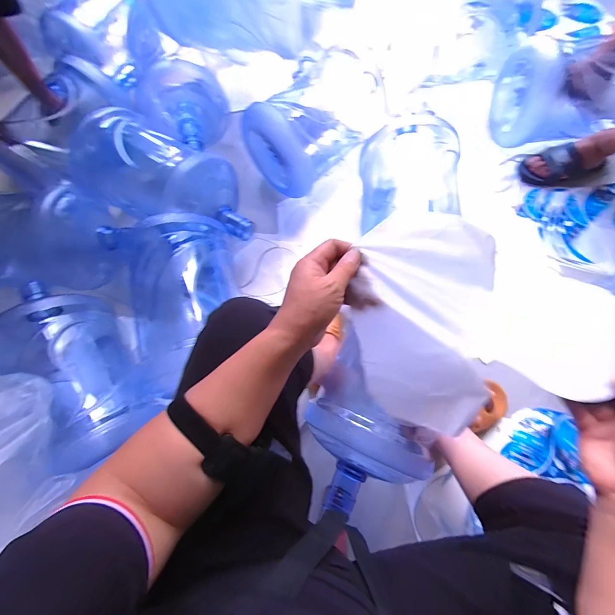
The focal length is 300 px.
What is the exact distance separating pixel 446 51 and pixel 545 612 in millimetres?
1422

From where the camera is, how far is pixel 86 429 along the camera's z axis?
53.3 centimetres

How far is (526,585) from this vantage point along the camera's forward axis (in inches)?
10.35

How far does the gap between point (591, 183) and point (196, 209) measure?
116.5cm

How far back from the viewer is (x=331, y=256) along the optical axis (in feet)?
1.035

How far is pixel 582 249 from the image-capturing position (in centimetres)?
85.6

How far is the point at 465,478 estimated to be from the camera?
0.508m

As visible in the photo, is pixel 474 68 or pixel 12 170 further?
pixel 474 68

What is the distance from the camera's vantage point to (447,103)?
107.4 cm

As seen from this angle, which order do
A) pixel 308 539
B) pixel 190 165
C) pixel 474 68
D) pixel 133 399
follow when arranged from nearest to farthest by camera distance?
pixel 308 539 < pixel 133 399 < pixel 190 165 < pixel 474 68

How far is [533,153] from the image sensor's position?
3.113 feet

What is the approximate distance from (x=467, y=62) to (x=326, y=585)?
1.446 metres

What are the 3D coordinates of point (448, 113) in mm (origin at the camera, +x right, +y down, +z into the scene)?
(498, -687, 1069)

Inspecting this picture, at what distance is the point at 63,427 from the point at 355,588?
0.511m

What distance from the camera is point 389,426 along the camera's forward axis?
2.344 feet

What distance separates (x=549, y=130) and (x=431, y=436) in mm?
886

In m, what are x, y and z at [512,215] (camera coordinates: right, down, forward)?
(0.619, -0.277, 0.914)

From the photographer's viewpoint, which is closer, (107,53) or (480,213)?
(480,213)

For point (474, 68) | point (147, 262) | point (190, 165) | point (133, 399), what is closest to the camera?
point (133, 399)

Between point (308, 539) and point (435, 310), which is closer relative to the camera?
point (435, 310)

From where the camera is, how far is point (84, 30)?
0.946 meters

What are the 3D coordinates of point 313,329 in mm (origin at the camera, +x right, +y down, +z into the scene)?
(6, 21, 290)

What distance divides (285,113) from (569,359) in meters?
0.763
